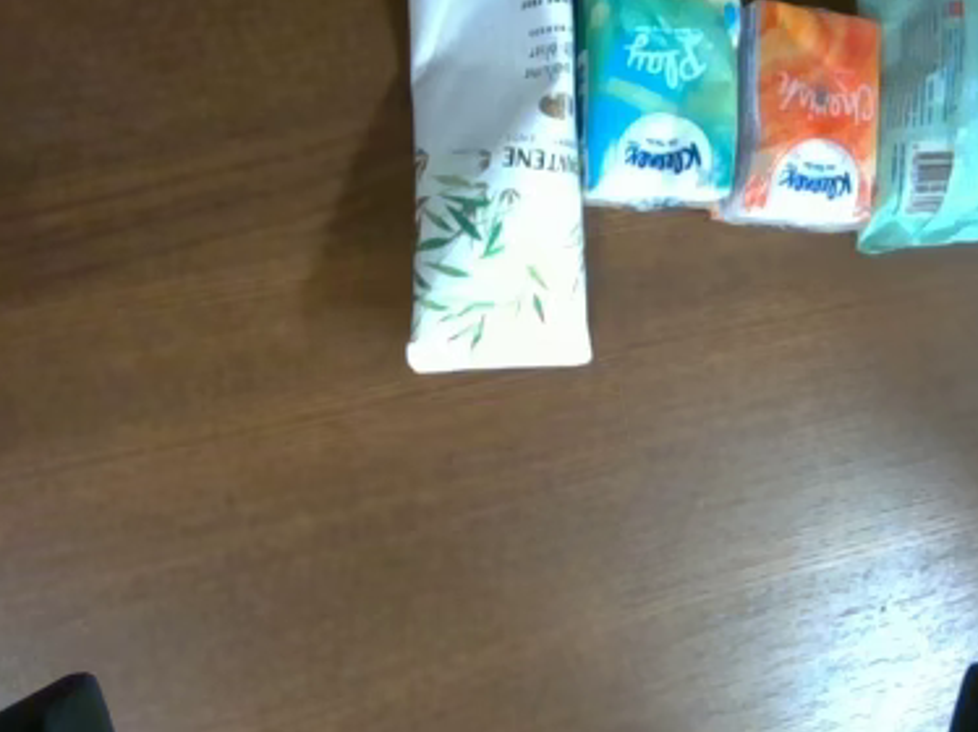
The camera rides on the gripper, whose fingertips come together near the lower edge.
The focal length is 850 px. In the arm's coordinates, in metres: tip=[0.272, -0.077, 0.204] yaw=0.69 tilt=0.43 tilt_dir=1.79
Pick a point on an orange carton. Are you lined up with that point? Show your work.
Orange carton: at (806, 48)
Going straight down, the gripper lands at: (413, 467)
Offset right in the picture ≈ 0.133 m
Offset up in the picture ≈ 0.147 m
Picture right, in the arm's axes = (cos(yaw), sin(yaw)) = (cos(0.69), sin(0.69)) = (0.771, 0.637)
Picture up, in the arm's axes = (-sin(yaw), cos(yaw)) = (-0.637, 0.771)
Move = offset right · picture right + offset up · picture up = 0.133 · (0.771, 0.637) + 0.147 · (-0.637, 0.771) = (0.009, 0.198) m
Goal = tip + move = (0.272, -0.077) + (0.009, 0.198) = (0.281, 0.121) m
Distance to move = √(0.009² + 0.198²) = 0.198 m
Lined up (within 0.02 m)? 0.198 ≥ 0.02, so no
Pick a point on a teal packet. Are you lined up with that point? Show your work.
Teal packet: at (963, 166)
Going straight down, the gripper lands at: (413, 467)
Offset right in the picture ≈ 0.196 m
Offset up in the picture ≈ 0.110 m
Picture right, in the arm's axes = (cos(yaw), sin(yaw)) = (cos(0.69), sin(0.69)) = (0.771, 0.637)
Picture up, in the arm's axes = (-sin(yaw), cos(yaw)) = (-0.637, 0.771)
Move = offset right · picture right + offset up · picture up = 0.196 · (0.771, 0.637) + 0.110 · (-0.637, 0.771) = (0.081, 0.210) m
Goal = tip + move = (0.272, -0.077) + (0.081, 0.210) = (0.353, 0.133) m
Distance to move = √(0.081² + 0.210²) = 0.225 m
Lined up (within 0.02 m)? 0.225 ≥ 0.02, so no
